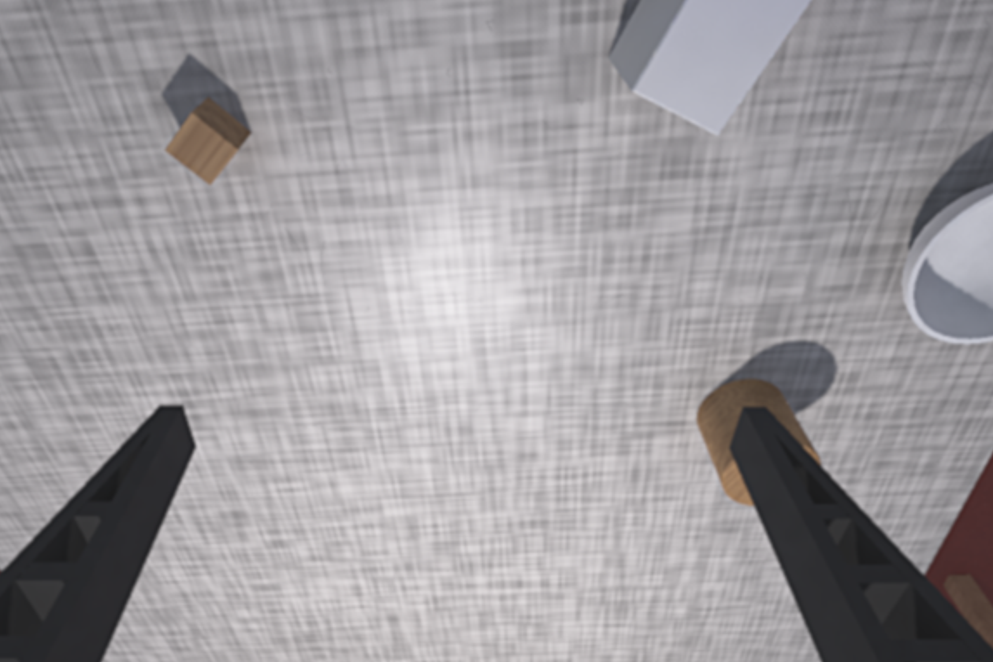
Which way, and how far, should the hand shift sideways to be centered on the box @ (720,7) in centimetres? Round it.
right 10 cm

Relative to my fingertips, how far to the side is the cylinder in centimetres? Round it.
right 16 cm

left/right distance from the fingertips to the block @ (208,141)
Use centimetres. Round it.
left 12 cm

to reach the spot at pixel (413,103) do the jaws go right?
no

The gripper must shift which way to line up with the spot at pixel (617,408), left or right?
right

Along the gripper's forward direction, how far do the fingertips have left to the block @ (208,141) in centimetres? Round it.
22 cm

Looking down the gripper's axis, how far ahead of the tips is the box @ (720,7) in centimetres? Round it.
19 cm

